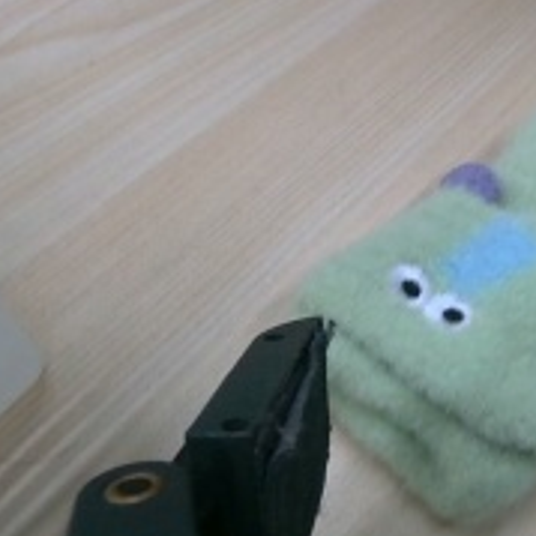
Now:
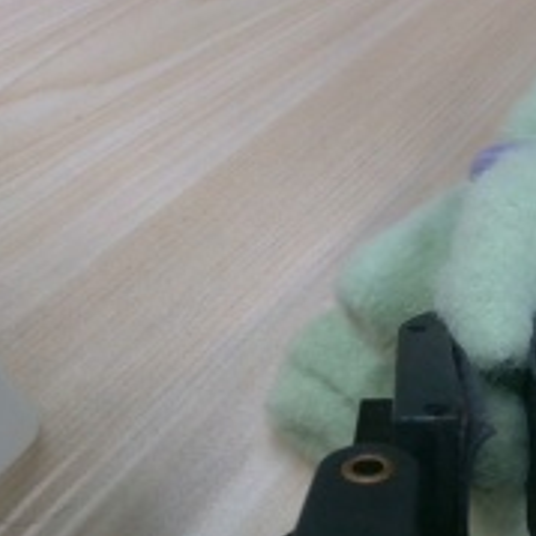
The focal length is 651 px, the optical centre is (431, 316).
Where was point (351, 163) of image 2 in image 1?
[370, 107]
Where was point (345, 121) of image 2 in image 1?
[365, 65]
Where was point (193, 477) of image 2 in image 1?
hidden
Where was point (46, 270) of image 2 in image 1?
[55, 213]
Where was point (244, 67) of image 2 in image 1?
[260, 12]
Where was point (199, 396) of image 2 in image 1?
[207, 339]
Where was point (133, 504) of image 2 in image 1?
[137, 446]
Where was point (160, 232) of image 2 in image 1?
[171, 175]
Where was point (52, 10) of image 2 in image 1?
out of view
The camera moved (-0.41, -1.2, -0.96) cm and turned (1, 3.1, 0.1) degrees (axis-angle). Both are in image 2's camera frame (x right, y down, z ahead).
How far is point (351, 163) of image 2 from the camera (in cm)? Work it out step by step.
Same point in image 1: (370, 107)
Lens distortion: small
Corrected for the turn = (370, 107) rotated by (-1, -3.1, -0.1) degrees = (334, 118)
Shift in y = 118 - 163 = -45 px
Pixels from centre = 118 - 316 = -198 px
Depth = (focal length * move down - pixels from centre * move ahead) / shift = (651 * (-1.2) - (-198) * (-0.96)) / (-45) = (-781.2 - 190.08) / (-45) = -971.28 / (-45) = 21.6 cm
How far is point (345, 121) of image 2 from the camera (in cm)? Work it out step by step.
Same point in image 1: (365, 65)
Lens distortion: small
Corrected for the turn = (365, 65) rotated by (-1, -3.1, -0.1) degrees = (329, 76)
Shift in y = 76 - 121 = -45 px
Pixels from centre = 76 - 316 = -240 px
Depth = (focal length * move down - pixels from centre * move ahead) / shift = (651 * (-1.2) - (-240) * (-0.96)) / (-45) = (-781.2 - 230.4) / (-45) = -1011.6 / (-45) = 22.5 cm
